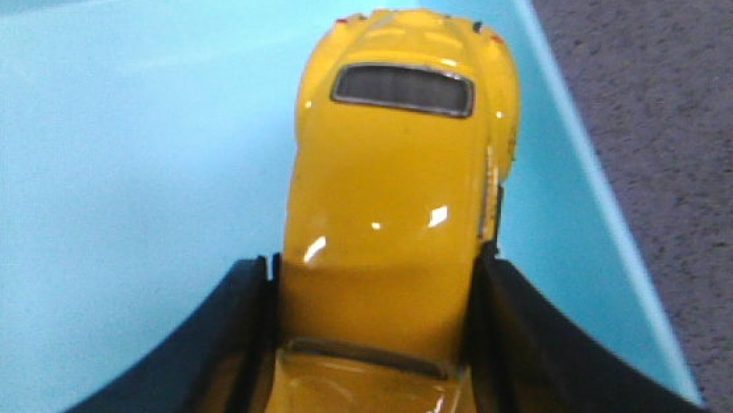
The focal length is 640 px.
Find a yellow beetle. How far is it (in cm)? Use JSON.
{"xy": [409, 102], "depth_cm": 11.8}
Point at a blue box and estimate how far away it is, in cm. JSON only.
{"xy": [139, 11], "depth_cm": 32.0}
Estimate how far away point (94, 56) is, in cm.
31.1
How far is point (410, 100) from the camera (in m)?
0.119
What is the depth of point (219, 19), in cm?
31.9
